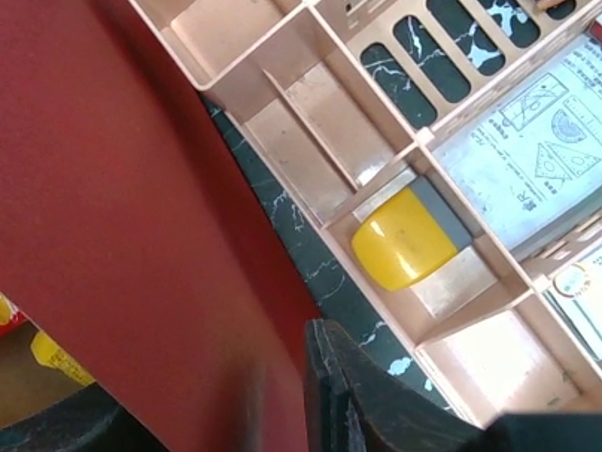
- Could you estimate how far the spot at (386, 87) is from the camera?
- Approximately 348 mm.
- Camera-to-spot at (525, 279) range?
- 249 mm.
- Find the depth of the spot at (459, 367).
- That's 333 mm.
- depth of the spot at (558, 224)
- It's roughly 313 mm from the lens.
